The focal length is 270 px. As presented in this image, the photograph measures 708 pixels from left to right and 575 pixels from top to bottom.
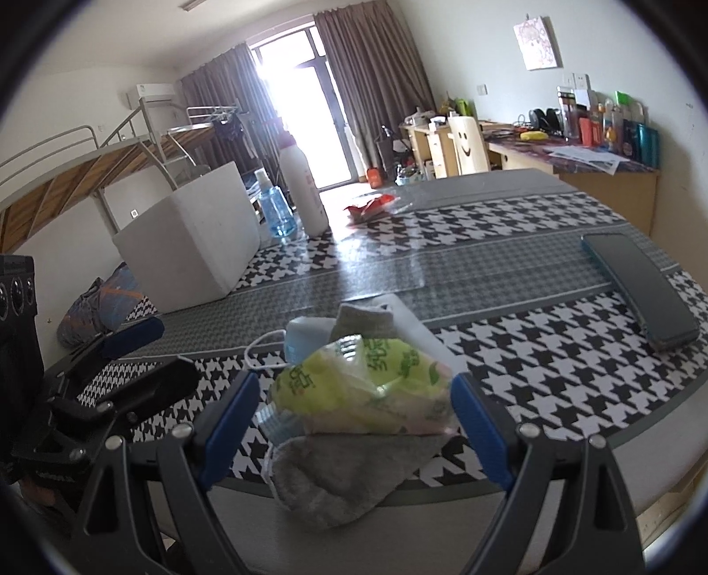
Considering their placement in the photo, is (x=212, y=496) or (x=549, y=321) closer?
(x=212, y=496)

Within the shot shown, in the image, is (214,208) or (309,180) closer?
(214,208)

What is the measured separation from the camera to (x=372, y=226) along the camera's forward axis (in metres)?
0.370

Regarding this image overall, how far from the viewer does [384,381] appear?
11.0 centimetres

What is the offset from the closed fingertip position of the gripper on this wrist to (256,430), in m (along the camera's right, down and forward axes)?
(-0.069, 0.052, 0.033)

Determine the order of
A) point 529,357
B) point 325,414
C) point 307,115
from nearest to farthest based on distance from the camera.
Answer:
point 325,414 → point 529,357 → point 307,115

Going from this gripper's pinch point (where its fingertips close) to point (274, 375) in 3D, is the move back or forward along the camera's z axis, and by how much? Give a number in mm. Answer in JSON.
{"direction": "forward", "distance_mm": 71}

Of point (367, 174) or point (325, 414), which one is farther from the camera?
point (367, 174)

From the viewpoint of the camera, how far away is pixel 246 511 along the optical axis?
114 millimetres

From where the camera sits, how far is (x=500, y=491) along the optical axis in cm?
9.3

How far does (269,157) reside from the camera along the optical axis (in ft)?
10.374

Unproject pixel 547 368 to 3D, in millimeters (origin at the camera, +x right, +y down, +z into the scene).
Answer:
(120, 42, 135)

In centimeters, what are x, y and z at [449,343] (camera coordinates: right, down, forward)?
(6.5, 2.9, 17.7)

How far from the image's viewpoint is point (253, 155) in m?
2.926

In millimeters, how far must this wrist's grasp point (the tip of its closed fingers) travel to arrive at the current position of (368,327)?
26

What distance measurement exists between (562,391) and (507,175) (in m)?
0.454

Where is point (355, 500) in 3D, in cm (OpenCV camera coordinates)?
(0.0, 9.6, 10.6)

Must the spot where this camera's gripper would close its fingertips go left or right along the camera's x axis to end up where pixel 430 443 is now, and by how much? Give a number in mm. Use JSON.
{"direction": "right", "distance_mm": 36}

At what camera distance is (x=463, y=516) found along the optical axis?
9.0 centimetres

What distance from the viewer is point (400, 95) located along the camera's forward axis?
272.2cm

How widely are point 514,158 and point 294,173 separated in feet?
2.220

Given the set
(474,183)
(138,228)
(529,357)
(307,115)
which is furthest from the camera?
(307,115)

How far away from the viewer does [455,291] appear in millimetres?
217

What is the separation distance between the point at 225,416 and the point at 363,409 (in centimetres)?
5.5

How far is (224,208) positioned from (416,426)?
0.366 meters

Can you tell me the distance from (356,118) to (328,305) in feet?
11.663

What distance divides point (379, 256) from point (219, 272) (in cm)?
20.2
